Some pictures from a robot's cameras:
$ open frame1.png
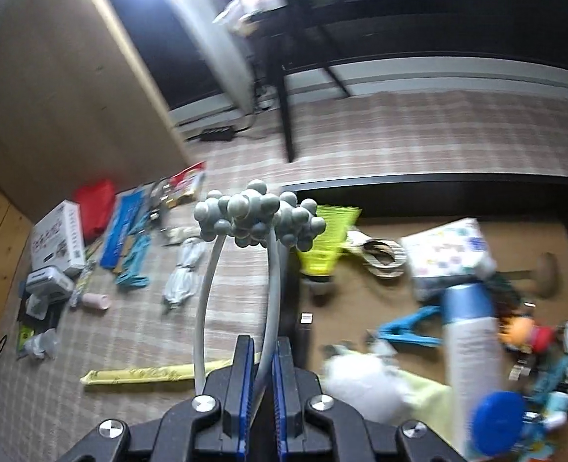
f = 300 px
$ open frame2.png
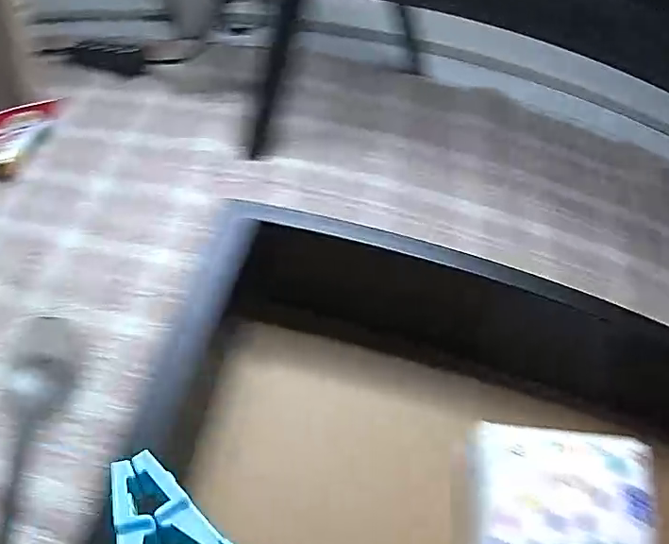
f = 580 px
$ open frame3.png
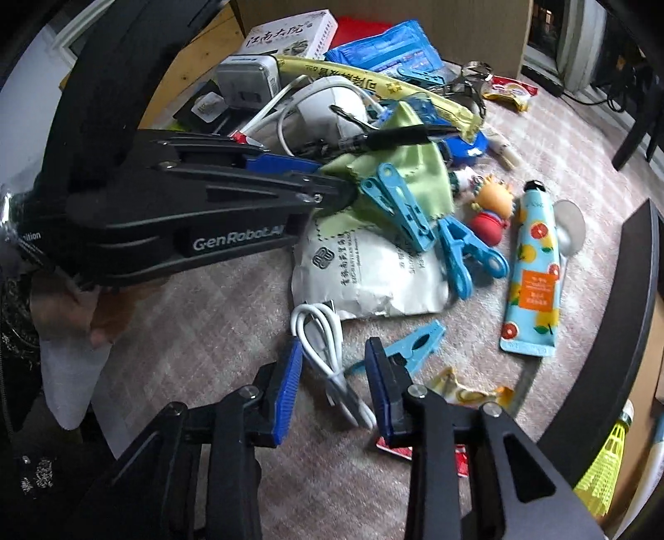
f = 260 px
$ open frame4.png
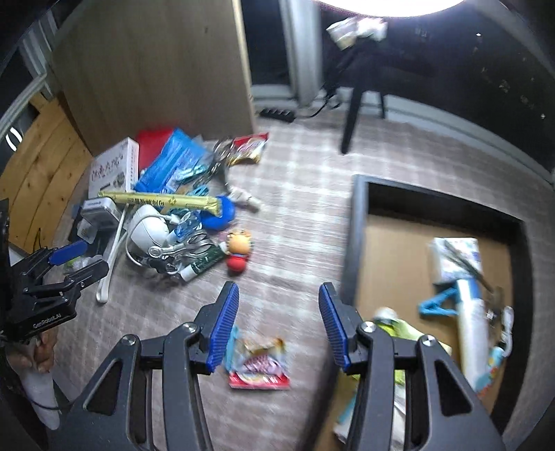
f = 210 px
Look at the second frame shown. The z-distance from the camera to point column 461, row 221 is 31.2 centimetres.
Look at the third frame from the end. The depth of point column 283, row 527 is 19.6 centimetres.
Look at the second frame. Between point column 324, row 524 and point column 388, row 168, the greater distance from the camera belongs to point column 388, row 168.
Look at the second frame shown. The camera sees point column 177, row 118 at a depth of 33.9 centimetres.
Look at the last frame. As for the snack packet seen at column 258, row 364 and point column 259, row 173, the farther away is point column 259, row 173.
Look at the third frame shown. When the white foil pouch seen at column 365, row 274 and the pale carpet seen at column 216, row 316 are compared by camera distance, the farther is the pale carpet.
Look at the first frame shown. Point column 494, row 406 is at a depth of 14.8 centimetres.
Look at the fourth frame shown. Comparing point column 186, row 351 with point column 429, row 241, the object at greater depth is point column 429, row 241.
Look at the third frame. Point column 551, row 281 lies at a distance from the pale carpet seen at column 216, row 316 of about 22.9 centimetres.
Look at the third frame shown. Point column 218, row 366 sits 16.8 centimetres from the camera.
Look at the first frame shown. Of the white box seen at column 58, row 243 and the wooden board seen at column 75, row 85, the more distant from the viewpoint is the white box.
